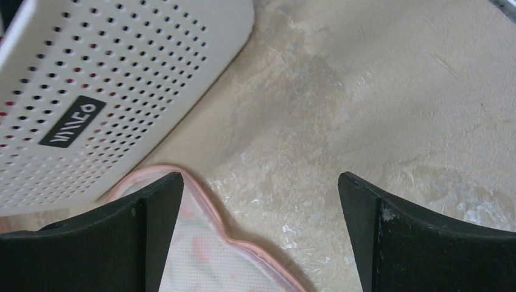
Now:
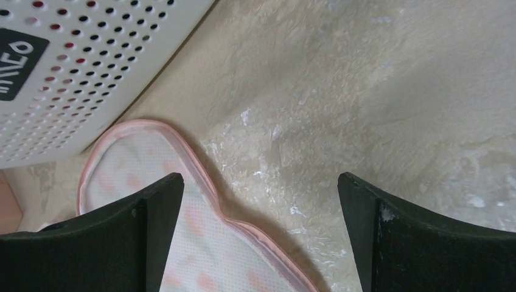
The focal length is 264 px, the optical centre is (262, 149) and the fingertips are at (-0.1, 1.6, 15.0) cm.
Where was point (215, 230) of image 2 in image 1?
[219, 255]
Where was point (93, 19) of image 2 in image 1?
[137, 88]
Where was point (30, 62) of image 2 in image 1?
[89, 118]
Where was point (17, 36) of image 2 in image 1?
[88, 101]
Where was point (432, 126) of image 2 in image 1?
[378, 152]
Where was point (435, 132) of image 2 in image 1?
[381, 155]
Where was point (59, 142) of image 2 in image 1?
[85, 186]
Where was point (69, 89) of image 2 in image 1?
[108, 139]
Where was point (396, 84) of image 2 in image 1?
[350, 124]
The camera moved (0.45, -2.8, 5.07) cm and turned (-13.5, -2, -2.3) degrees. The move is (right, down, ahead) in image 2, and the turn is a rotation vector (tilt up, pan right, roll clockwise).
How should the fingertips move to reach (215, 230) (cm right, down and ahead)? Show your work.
Match in image 1: (219, 255)
Lens distortion: small
With the camera's turn undone = (219, 255) rotated by (13.5, 2, 2.3) degrees = (228, 186)
Parallax in y = 186 - 230 = -44 px
Pixels from centre = 186 - 149 = 37 px
Depth = (focal length · move down - pixels from centre · move ahead) / parallax = (264 · (-2.8) - 37 · 5.07) / (-44) = (-739.2 - 187.59) / (-44) = -926.79 / (-44) = 21.1 cm
Right of the camera = (x - centre x) · depth / focal length = (215 - 262) · 21.1 / 264 = -3.8 cm
Down from the camera = (y - centre y) · depth / focal length = (230 - 149) · 21.1 / 264 = 6.5 cm
Offset = (right, down, depth) - fingertips = (-3.8, 6.5, 21.1) - (-0.1, 1.6, 15.0) = (-3.7, 4.9, 6.1) cm
Between the fingers? no
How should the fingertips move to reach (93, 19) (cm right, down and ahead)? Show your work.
Match in image 1: (137, 88)
Lens distortion: small
With the camera's turn undone = (137, 88) rotated by (13.5, 2, 2.3) degrees = (142, 14)
Parallax in x = 142 - 93 = 49 px
Pixels from centre = 142 - 262 = -120 px
Depth = (focal length · move right - pixels from centre · move ahead) / parallax = (264 · 0.45 - (-120) · 5.07) / 49 = (118.8 - (-608.4)) / 49 = 727.2 / 49 = 14.8 cm
Right of the camera ≈ -9.7 cm
Down from the camera ≈ -7.4 cm
Offset = (right, down, depth) - fingertips = (-9.7, -7.4, 14.8) - (-0.1, 1.6, 15.0) = (-9.6, -9.0, -0.2) cm
Between the fingers? no
